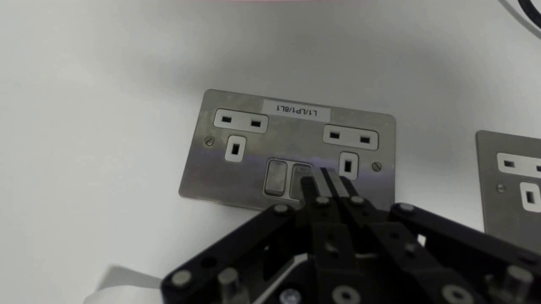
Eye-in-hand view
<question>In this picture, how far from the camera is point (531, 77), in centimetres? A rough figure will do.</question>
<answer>23</answer>
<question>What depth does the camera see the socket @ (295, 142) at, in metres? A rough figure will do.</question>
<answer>0.21</answer>
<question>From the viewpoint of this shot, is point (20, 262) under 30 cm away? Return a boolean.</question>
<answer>True</answer>
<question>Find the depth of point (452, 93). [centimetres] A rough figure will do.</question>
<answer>23</answer>
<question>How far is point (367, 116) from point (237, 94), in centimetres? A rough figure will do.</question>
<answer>10</answer>
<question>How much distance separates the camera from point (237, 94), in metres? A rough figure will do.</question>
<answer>0.22</answer>
